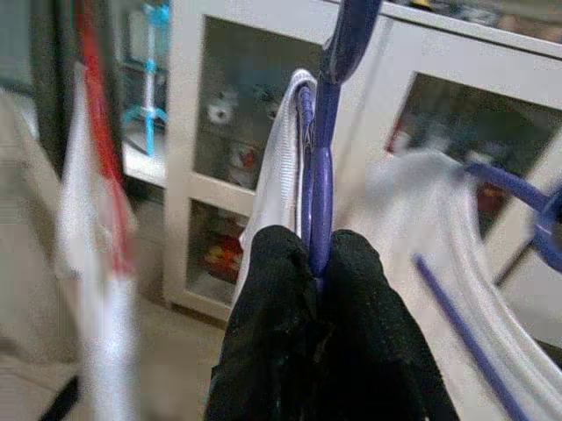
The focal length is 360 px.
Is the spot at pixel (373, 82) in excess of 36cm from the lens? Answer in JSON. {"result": true}
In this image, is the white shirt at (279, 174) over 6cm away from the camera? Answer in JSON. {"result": true}
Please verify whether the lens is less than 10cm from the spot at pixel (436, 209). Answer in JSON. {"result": false}
